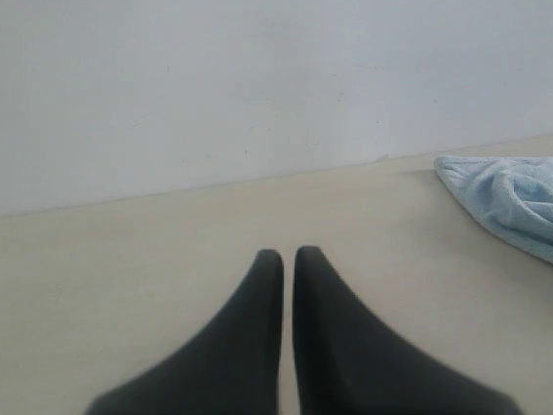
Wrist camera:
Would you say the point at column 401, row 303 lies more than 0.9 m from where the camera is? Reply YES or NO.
NO.
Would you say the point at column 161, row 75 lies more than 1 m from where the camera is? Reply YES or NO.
NO.
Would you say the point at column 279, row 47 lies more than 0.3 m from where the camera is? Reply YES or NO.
YES.
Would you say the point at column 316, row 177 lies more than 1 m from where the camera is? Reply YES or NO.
NO.
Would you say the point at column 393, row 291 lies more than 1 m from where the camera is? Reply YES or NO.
NO.
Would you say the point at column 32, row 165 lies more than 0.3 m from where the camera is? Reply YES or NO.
YES.
